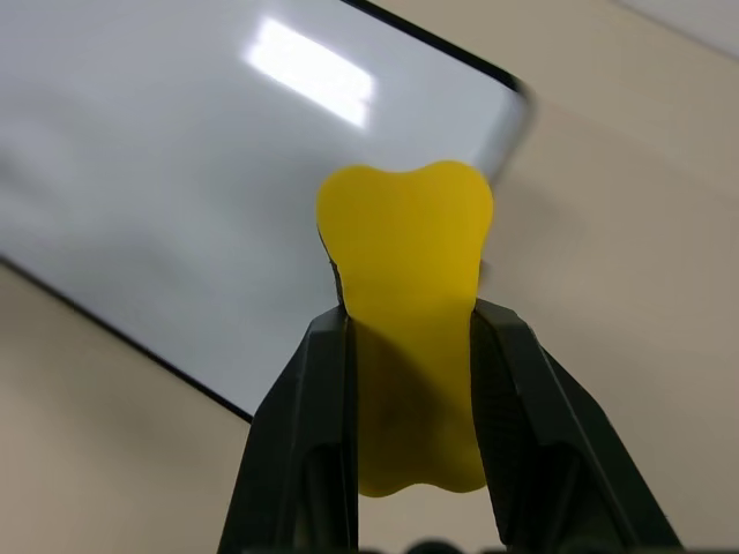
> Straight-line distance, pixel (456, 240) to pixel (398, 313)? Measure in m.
0.019 m
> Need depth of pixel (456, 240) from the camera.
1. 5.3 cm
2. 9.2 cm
2
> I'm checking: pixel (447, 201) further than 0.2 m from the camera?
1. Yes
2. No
2
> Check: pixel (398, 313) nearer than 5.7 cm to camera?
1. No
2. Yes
1
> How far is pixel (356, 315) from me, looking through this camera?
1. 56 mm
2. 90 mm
2
